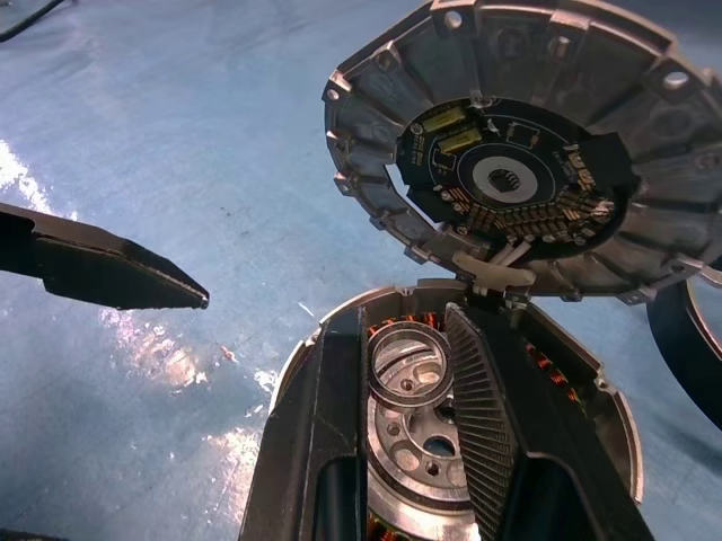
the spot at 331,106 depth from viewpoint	4 inches
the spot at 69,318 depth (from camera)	8 inches
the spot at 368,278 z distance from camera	8 inches
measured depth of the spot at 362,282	8 inches
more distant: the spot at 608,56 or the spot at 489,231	the spot at 489,231
